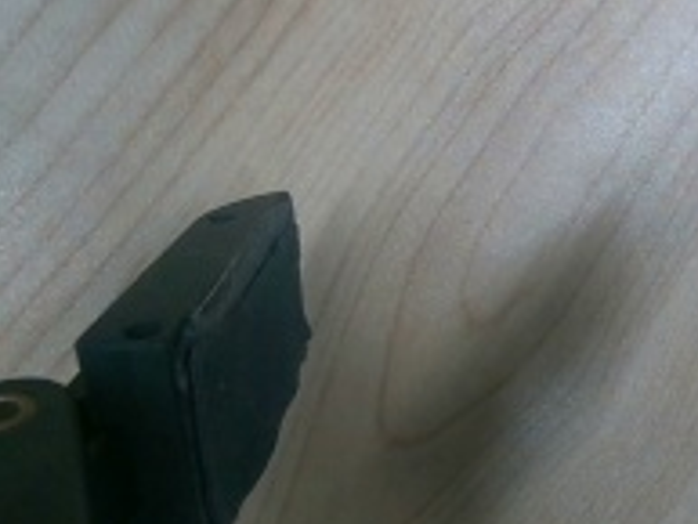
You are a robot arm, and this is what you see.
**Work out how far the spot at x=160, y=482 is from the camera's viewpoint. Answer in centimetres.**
7.5cm

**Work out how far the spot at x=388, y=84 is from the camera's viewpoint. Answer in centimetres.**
11.7cm

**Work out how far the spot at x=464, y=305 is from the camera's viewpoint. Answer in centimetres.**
12.0cm

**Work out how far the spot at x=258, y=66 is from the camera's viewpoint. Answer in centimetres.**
11.6cm

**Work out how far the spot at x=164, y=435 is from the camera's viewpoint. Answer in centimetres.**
7.3cm

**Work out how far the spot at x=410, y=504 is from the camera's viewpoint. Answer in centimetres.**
12.1cm

